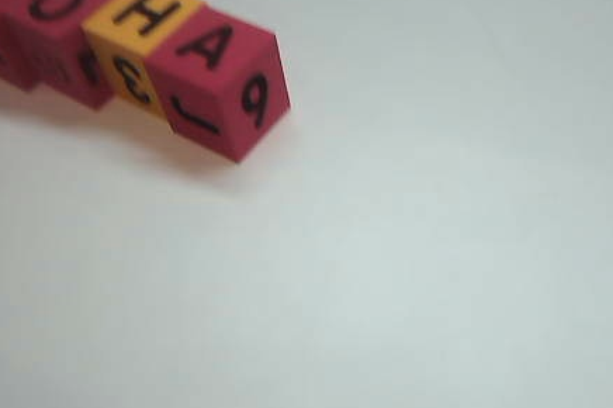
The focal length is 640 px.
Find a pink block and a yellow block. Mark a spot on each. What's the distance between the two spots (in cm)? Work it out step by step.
Pink block: pixel (217, 78), depth ≈ 32.2 cm
Yellow block: pixel (132, 23), depth ≈ 34.8 cm
Offset in the image plane ≈ 6.4 cm
Depth offset = 34.8 − 32.2 = 2.6 cm
Total distance = √(offset in the image plane² + depth offset²) = √(6.4² + 2.6²) = 6.9 cm
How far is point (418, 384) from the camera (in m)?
0.282
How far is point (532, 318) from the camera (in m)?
0.296
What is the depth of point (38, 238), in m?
0.338
